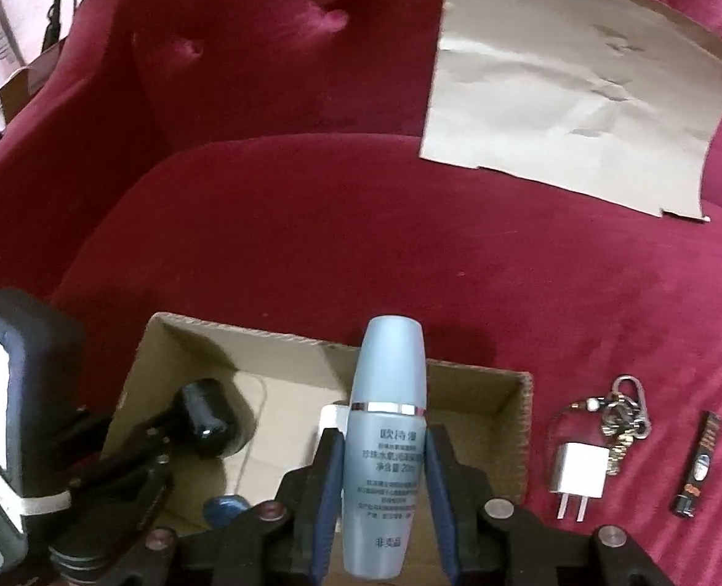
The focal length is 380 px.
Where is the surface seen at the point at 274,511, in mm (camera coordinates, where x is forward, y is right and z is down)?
(73, -20, 48)

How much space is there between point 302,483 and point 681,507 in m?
0.237

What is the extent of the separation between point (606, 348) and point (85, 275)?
0.492 metres

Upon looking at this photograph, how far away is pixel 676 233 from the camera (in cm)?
26.2

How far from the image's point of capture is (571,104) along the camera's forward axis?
0.950ft

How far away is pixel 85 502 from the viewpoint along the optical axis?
0.112 meters

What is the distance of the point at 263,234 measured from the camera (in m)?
0.317

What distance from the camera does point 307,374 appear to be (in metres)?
0.215

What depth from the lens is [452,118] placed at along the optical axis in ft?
1.069

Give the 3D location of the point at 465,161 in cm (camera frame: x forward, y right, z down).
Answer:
(32.9, 9.4, -12.5)

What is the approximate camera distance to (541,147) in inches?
12.27

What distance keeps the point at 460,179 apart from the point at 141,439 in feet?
1.027

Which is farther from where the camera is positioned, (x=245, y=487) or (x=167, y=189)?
(x=167, y=189)

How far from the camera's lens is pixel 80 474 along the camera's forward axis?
0.123 meters

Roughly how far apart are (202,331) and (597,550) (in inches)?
8.00

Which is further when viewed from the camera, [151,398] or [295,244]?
[295,244]

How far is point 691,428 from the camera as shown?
175 mm

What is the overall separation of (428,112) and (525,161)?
102mm

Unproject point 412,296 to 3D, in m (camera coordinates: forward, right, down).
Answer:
(0.261, 0.035, 0.002)

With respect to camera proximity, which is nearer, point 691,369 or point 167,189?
point 691,369

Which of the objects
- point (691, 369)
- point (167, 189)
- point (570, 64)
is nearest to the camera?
point (691, 369)

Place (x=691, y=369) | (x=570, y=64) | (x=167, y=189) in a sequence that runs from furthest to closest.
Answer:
(x=167, y=189), (x=570, y=64), (x=691, y=369)

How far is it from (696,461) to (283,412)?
0.279 metres
